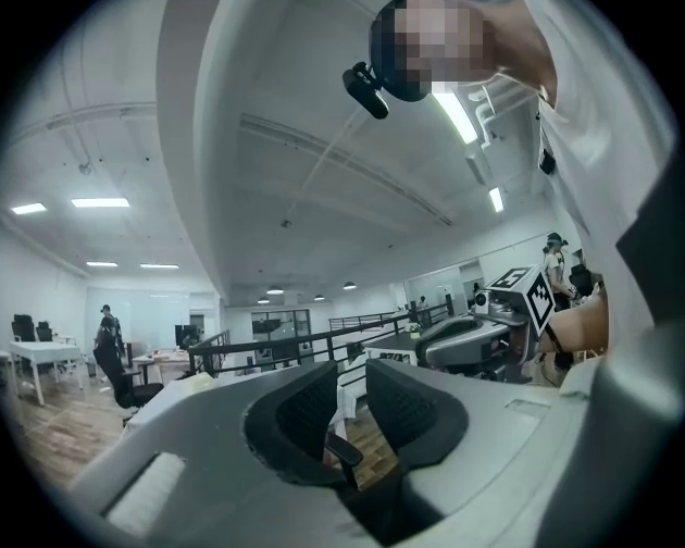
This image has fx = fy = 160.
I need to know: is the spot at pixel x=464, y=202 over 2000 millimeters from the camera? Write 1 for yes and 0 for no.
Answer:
1
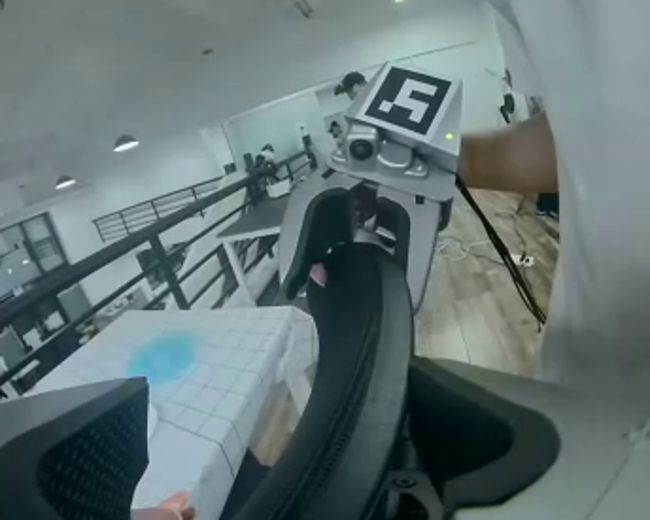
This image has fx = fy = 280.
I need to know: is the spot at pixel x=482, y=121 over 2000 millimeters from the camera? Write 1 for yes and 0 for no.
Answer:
1
